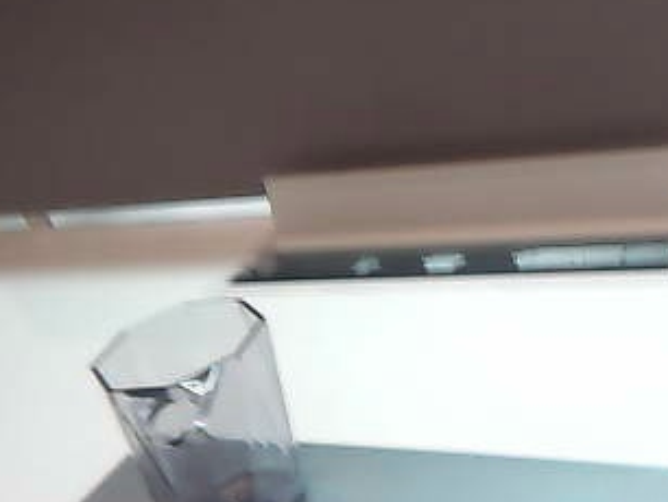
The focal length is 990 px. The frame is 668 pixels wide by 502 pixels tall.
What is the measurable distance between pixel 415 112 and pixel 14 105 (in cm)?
42.0

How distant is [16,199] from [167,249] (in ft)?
0.752

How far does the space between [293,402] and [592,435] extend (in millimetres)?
203

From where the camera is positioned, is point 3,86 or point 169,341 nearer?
point 169,341

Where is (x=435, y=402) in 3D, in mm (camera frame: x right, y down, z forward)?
(62, 92, 603)

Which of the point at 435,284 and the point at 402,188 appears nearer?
the point at 435,284

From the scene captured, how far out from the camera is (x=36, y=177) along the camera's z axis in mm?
1068

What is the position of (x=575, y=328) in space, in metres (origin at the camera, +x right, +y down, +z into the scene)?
(0.157, 0.051, 0.635)

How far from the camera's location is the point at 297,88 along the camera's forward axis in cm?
87.3

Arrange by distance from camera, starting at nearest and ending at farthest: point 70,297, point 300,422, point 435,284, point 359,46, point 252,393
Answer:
point 252,393
point 300,422
point 435,284
point 359,46
point 70,297

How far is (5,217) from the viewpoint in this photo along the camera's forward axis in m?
1.172

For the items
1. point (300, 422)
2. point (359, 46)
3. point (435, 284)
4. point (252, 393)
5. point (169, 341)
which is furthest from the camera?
point (359, 46)

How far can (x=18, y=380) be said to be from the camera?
0.789 meters

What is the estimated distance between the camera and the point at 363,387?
64.1 cm

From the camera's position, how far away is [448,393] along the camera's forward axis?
1.997 feet

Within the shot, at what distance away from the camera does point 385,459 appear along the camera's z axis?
53.1 centimetres

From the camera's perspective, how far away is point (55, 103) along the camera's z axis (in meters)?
0.998

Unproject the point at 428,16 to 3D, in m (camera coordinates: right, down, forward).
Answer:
(0.075, -0.187, 0.785)

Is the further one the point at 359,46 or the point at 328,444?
the point at 359,46

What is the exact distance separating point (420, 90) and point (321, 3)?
0.107 meters

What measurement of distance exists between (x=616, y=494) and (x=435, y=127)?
445 mm

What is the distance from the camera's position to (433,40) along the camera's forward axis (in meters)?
0.794

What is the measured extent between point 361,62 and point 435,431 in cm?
36.9
